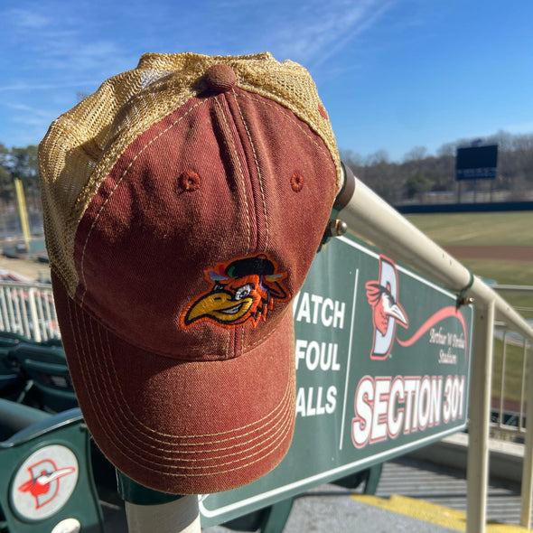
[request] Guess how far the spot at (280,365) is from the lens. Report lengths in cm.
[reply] 49.2
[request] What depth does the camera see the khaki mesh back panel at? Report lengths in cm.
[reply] 42.1
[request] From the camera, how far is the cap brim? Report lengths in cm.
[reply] 43.3
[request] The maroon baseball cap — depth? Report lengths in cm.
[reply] 40.5
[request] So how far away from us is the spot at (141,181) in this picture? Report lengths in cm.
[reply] 39.7
